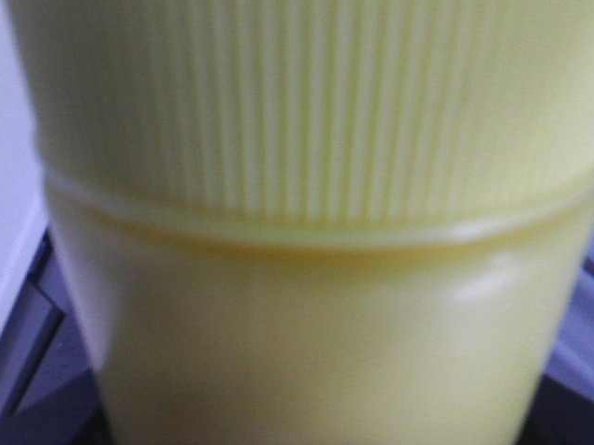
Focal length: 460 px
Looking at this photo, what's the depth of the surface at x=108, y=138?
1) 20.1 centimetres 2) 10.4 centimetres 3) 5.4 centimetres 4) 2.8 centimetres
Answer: 3)
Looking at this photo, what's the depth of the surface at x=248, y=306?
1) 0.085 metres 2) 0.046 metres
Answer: 2)
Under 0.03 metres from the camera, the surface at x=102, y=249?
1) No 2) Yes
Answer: 1)
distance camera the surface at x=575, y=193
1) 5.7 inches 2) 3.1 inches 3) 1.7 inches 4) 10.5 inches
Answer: 2)
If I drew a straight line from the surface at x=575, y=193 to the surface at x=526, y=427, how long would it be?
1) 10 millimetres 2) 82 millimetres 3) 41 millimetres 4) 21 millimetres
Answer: 3)
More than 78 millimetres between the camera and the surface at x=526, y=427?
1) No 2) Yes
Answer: 1)
